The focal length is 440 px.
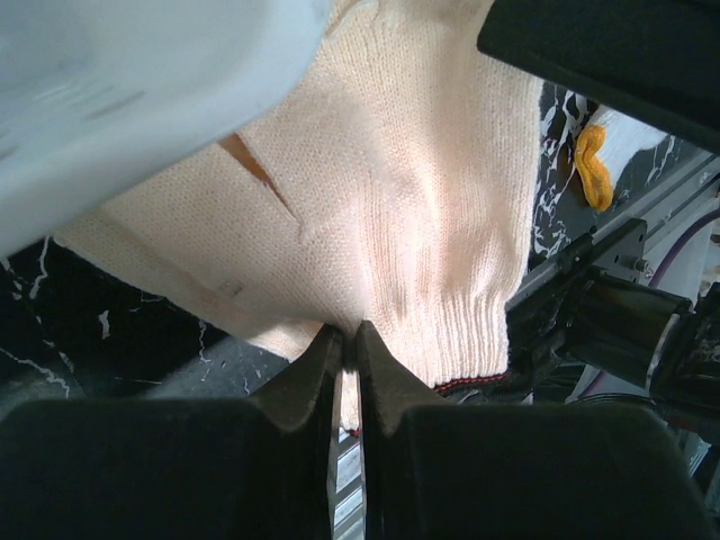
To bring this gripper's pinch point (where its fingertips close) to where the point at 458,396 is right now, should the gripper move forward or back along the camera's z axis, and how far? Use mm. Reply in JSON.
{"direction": "forward", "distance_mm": 107}

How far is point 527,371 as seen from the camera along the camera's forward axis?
0.955 ft

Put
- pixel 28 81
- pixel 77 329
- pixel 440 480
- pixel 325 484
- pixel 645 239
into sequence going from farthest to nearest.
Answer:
pixel 645 239 > pixel 77 329 > pixel 28 81 > pixel 325 484 > pixel 440 480

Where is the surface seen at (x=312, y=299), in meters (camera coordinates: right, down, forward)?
(-0.012, 0.008, 0.136)

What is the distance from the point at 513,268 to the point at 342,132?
0.079 meters

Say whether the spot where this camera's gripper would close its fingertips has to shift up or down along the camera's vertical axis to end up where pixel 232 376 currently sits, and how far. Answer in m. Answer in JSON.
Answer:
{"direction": "down", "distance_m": 0.018}

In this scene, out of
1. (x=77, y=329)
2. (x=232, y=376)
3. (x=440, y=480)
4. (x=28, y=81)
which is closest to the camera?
(x=440, y=480)

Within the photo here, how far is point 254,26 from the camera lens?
0.352 ft

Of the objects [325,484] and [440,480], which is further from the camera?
[325,484]

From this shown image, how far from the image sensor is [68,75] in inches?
3.90

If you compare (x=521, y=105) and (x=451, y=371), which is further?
(x=451, y=371)

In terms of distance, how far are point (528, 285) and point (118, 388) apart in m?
0.231

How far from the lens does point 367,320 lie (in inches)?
5.67

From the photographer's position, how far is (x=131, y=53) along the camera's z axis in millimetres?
103

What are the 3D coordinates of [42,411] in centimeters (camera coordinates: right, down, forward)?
(-2.4, 1.1, 3.4)

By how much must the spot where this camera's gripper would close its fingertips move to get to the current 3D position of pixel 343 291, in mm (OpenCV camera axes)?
(-2, -13, -12)

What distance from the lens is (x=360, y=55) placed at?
13.3 cm

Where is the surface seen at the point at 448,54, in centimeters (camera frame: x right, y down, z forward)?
(3.1, -7.0, 14.0)

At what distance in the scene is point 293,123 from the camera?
12.5cm

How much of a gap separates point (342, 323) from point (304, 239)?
0.032m

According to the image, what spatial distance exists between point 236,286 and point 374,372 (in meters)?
0.056

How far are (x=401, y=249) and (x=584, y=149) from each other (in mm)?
159

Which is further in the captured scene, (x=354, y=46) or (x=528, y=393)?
(x=528, y=393)

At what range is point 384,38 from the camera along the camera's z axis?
0.440ft

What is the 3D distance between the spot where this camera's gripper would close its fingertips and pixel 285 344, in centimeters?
2.5

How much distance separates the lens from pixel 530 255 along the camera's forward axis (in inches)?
10.40

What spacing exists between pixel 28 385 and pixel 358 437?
0.142 m
